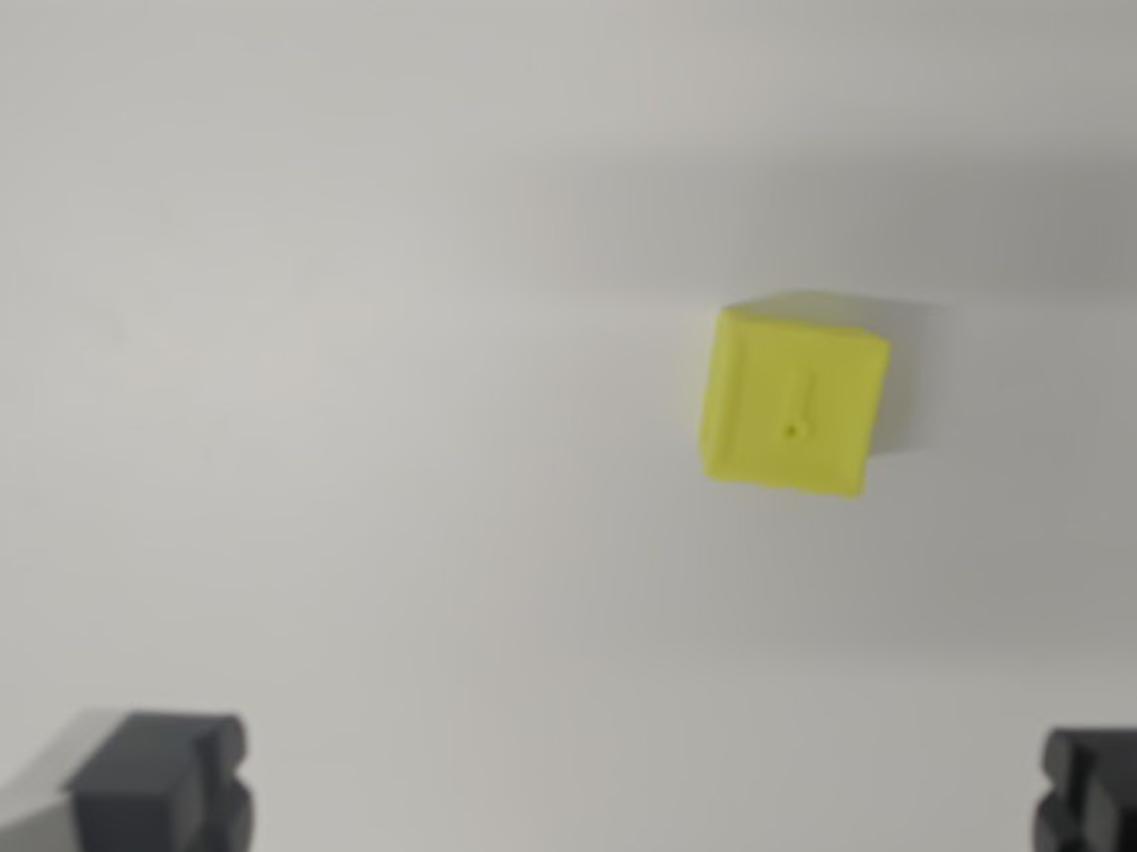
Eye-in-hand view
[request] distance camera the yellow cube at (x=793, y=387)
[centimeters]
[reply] 33.7
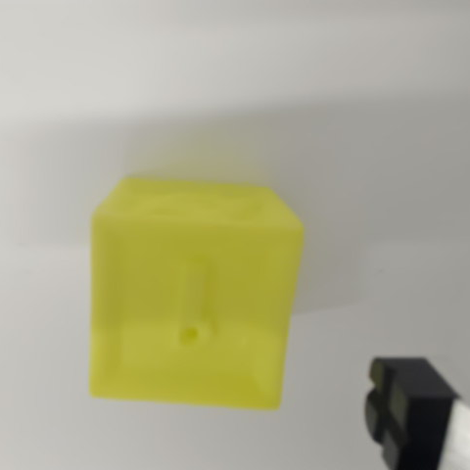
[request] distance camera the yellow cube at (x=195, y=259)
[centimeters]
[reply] 13.4
